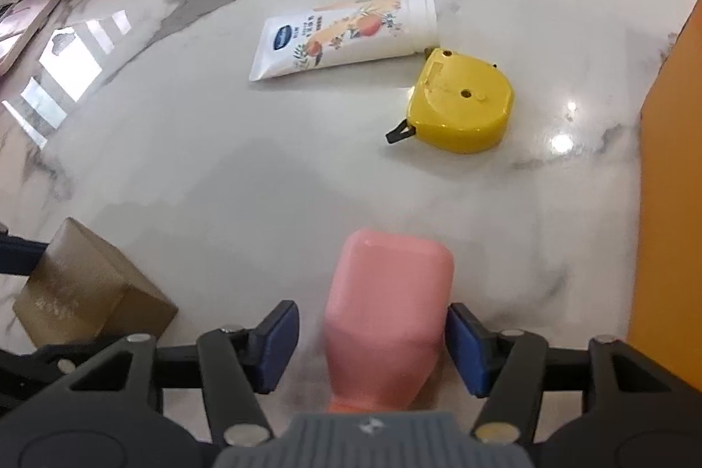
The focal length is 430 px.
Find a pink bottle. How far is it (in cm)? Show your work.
Pixel: (389, 300)
Edge pixels: (323, 317), (444, 334)
Span in pixels = √((444 - 323)² + (334 - 317)²) = 122 px
Physical span ≈ 3.6 cm
Distance from the camera = focal length · physical span / span in pixels = 430 · 3.6 / 122 = 12.7 cm
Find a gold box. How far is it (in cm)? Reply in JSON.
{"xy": [89, 300], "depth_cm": 14.4}
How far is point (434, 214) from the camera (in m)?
0.198
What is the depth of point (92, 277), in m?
0.149
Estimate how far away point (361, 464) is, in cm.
4.7
